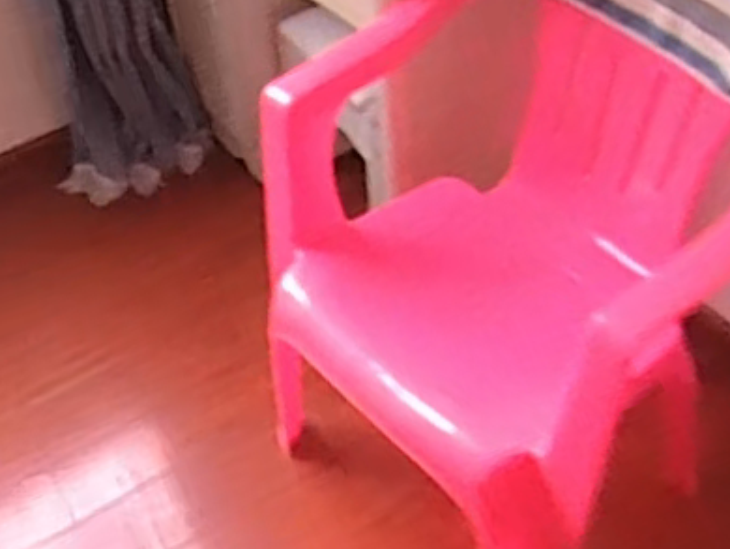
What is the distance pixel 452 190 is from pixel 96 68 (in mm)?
797

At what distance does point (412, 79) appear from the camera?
59.75 inches

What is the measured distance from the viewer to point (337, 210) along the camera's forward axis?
1.428 m

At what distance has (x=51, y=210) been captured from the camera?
85.07 inches

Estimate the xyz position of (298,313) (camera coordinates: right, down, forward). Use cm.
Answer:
(-8.9, 5.0, 139.9)

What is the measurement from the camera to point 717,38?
1216 mm

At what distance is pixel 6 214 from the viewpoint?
214.2cm

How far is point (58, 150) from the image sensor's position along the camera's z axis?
6.899 ft

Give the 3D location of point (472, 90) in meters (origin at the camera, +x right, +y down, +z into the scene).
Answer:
(0.149, -0.258, 1.486)

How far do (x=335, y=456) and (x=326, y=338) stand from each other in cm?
42.4

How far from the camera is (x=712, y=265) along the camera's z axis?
1.322 meters

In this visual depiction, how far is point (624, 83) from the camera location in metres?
1.340

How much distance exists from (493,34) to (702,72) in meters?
0.297

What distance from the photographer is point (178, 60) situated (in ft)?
6.687

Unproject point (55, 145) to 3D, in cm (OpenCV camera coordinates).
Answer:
(-63.8, -26.5, 210.7)
